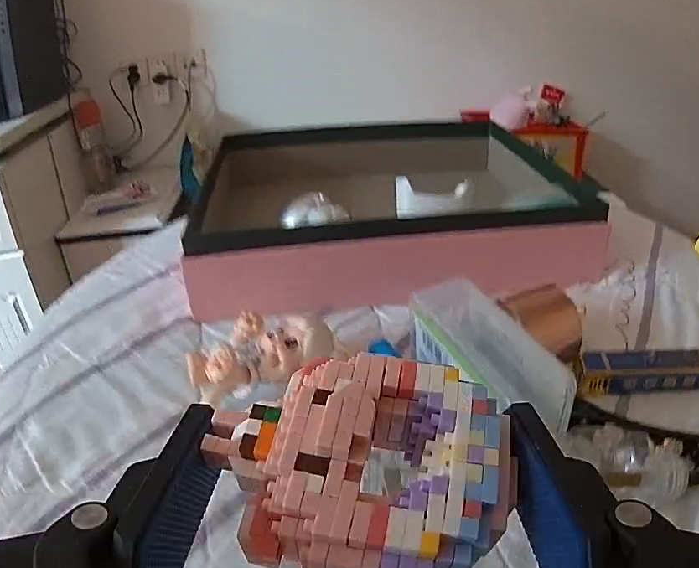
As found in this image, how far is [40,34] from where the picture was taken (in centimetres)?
105.2

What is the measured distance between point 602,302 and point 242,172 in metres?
0.356

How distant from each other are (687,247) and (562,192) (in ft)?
0.486

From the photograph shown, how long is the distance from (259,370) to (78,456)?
0.335 feet

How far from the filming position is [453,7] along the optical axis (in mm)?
1303

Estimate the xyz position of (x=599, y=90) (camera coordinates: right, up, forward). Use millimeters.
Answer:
(812, 630, 1455)

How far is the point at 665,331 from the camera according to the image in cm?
28.4

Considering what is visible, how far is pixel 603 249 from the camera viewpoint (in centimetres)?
33.1

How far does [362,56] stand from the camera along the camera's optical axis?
4.443 feet

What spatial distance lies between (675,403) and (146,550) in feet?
0.872

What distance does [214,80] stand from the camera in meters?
1.343

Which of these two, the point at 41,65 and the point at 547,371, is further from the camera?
the point at 41,65

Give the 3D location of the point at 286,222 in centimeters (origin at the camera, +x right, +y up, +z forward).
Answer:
(-4.4, 4.2, 35.2)

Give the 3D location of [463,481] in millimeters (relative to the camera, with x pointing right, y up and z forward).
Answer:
(21, -37, 89)

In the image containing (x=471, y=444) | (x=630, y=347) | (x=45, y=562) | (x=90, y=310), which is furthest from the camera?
(x=90, y=310)

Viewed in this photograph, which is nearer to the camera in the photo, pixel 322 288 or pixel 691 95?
pixel 322 288

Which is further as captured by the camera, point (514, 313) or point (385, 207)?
point (385, 207)

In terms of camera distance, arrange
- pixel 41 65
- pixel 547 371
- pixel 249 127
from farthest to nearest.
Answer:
pixel 249 127 > pixel 41 65 > pixel 547 371

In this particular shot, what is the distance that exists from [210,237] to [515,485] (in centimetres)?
24.4

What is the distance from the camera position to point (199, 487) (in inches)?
3.83

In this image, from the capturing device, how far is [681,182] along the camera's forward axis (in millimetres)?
1651

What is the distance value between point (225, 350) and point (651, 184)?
187.7 centimetres

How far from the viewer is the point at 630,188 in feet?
5.397
